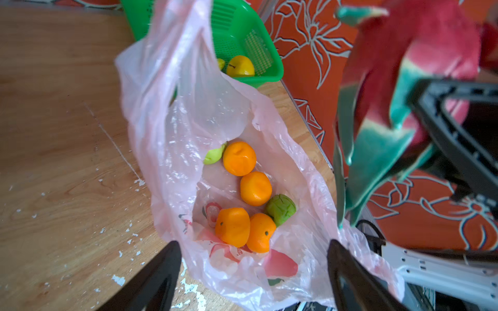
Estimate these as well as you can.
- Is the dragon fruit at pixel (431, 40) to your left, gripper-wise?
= no
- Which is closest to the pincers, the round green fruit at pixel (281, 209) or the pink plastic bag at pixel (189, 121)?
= pink plastic bag
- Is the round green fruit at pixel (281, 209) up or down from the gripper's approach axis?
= down
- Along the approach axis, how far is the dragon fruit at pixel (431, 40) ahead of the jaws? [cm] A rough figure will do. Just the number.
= 5
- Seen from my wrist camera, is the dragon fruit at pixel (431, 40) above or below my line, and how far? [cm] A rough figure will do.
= 10 up
